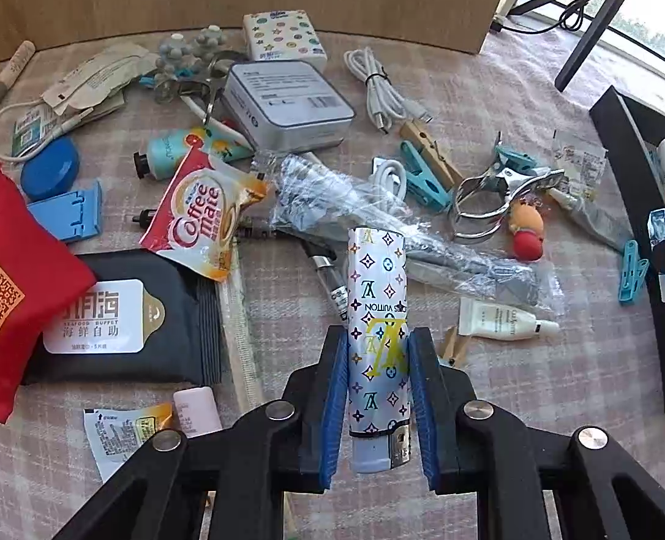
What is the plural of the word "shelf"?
The plural of "shelf" is "shelves".
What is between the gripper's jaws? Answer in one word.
Lighter
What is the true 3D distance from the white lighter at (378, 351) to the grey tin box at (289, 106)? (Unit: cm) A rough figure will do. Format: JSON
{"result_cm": 16}
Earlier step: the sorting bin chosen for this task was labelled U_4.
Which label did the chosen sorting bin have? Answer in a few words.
It was labelled U_4.
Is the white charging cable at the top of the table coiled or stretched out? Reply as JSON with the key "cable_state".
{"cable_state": "coiled"}
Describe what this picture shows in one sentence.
A black and blue gripper is over a cluttered table with a checked cloth, where small items such as packets, cables, clips and tubes are spread out.
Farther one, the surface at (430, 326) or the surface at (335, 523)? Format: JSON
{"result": "surface at (430, 326)"}
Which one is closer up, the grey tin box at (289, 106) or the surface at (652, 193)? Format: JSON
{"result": "grey tin box at (289, 106)"}
